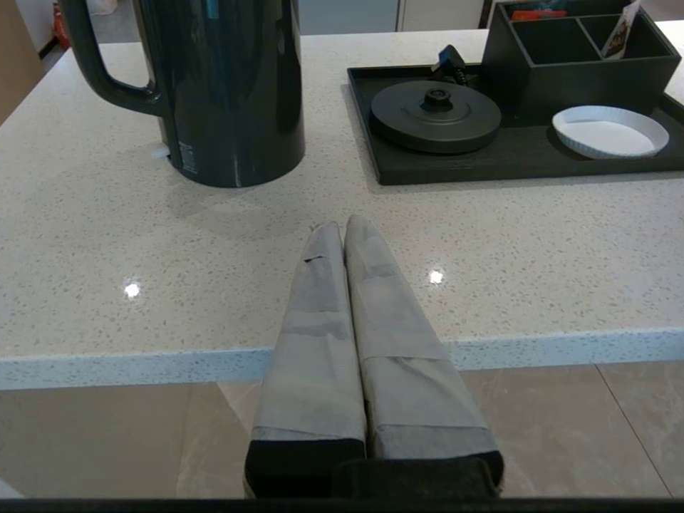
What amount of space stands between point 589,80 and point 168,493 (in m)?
1.094

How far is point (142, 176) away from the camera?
1.460ft

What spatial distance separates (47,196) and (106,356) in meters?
0.213

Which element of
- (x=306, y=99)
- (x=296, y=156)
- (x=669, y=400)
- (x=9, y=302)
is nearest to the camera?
(x=9, y=302)

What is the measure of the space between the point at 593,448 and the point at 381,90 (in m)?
1.067

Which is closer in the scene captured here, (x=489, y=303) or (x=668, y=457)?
(x=489, y=303)

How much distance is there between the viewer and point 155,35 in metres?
0.334

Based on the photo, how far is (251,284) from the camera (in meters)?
0.349

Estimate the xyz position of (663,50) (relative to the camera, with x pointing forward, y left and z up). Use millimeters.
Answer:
(526, -342, 220)

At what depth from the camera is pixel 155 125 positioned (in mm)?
520

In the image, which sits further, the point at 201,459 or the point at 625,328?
the point at 201,459

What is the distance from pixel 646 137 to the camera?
50.0cm

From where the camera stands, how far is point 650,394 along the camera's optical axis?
4.157 feet

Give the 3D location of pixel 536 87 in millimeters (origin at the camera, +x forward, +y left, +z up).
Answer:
(506, -202, 178)

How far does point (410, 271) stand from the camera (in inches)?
14.50

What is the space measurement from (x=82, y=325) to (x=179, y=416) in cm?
89.9

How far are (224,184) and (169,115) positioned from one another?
2.91 inches

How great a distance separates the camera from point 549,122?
53.8cm

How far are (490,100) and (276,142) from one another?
0.861 feet

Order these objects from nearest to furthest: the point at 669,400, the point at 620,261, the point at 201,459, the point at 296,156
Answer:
the point at 620,261 < the point at 296,156 < the point at 201,459 < the point at 669,400

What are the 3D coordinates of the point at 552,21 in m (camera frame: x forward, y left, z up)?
(0.540, -0.234, 0.264)

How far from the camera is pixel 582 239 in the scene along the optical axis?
406 millimetres

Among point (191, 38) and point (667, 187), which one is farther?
point (667, 187)
